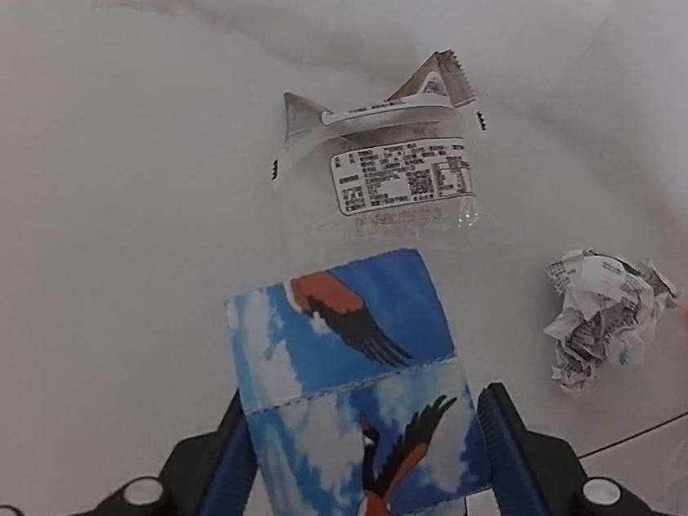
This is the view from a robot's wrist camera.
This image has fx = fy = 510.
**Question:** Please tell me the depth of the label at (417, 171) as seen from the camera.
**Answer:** 19.7cm

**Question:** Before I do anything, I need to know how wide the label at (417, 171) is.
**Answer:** 2.6cm

